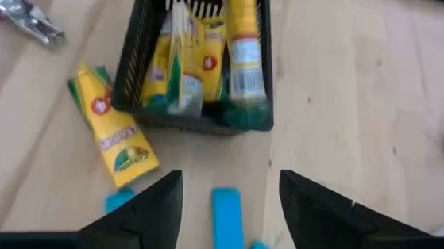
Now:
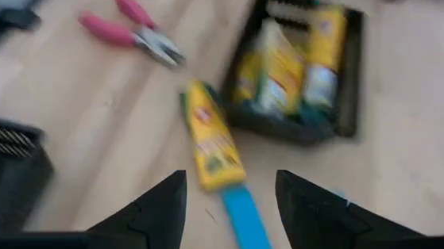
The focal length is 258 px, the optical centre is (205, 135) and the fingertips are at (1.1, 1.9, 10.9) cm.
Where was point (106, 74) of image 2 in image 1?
out of view
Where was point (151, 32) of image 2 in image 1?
[16, 1]
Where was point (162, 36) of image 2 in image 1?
[32, 6]
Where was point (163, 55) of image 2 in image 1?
[32, 30]
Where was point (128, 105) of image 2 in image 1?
out of view
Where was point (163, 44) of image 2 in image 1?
[33, 16]
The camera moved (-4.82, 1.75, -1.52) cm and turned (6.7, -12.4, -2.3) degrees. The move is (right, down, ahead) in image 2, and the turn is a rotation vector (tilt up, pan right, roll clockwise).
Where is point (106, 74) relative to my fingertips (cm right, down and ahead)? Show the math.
Same point in image 1: out of view, so can't triangulate
Depth ≈ 27.2 cm
Right of the camera ≈ -10.6 cm
Down from the camera ≈ -6.6 cm
Offset = (right, down, depth) − fingertips = (-10.6, -6.6, 27.2) − (1.1, 1.9, 10.9) = (-11.7, -8.5, 16.3) cm
Between the fingers? no
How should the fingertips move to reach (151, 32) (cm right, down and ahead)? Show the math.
Same point in image 1: (16, 1)
Lens distortion: small
Without the rotation = (16, 1) rotated by (-6.7, 12.4, 2.3) degrees = (102, 45)
Disparity in x = 102 − 151 = -49 px
Pixels from centre = 102 − 205 = -103 px
Depth = (focal length × move right − pixels from centre × move ahead) / disparity = (258 × (-4.82) − (-103) × (-1.52)) / (-49) = (-1243.56 − 156.56) / (-49) = -1400.12 / (-49) = 28.6 cm
Right of the camera ≈ -6.1 cm
Down from the camera ≈ -11.6 cm
Offset = (right, down, depth) − fingertips = (-6.1, -11.6, 28.6) − (1.1, 1.9, 10.9) = (-7.2, -13.5, 17.7) cm
Between the fingers? no
